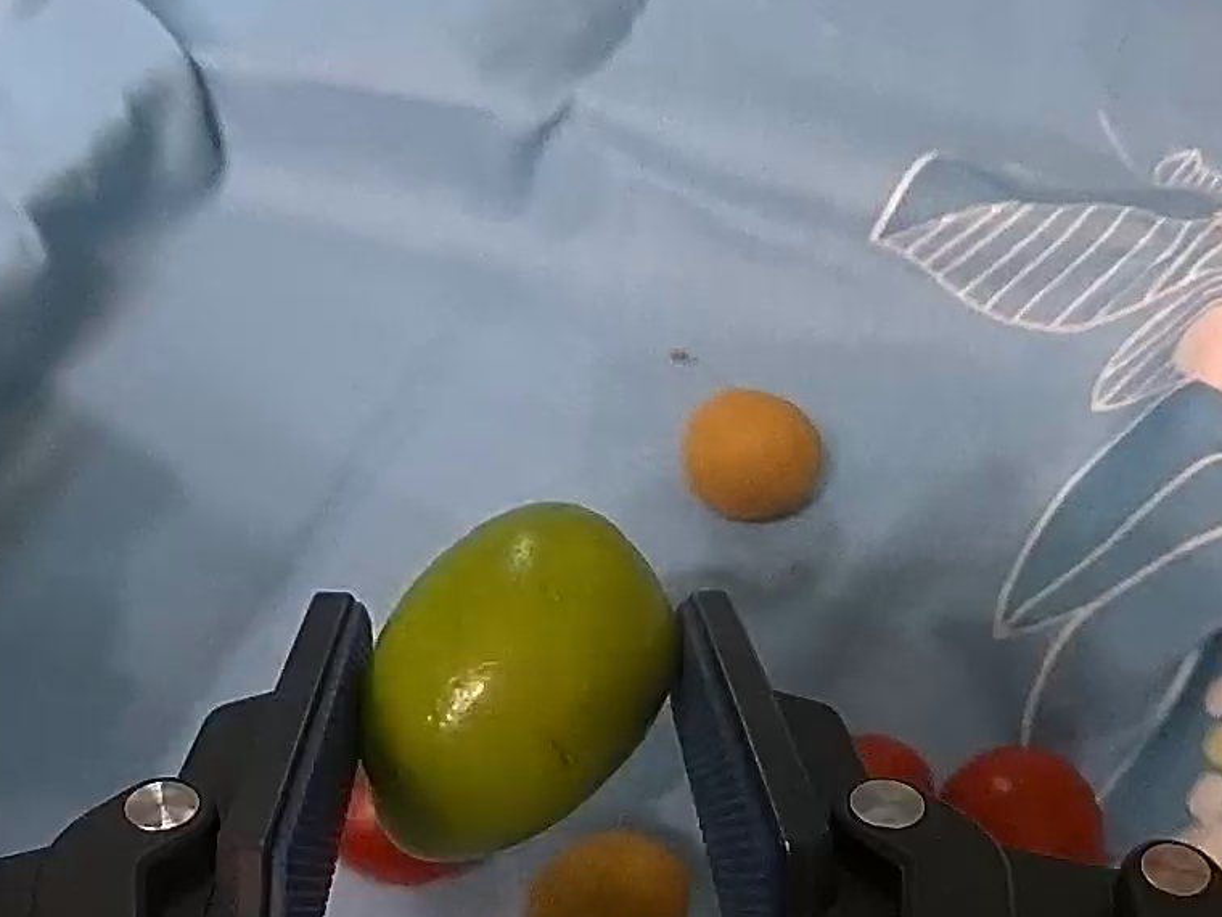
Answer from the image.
Operator: would the green fruit @ (x=518, y=678) be more than 6 cm across
Return JSON.
Robot: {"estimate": false}
Operator: camera to the green fruit @ (x=518, y=678) distance pls
Answer in centimeters. Return JSON.
Robot: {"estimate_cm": 10}
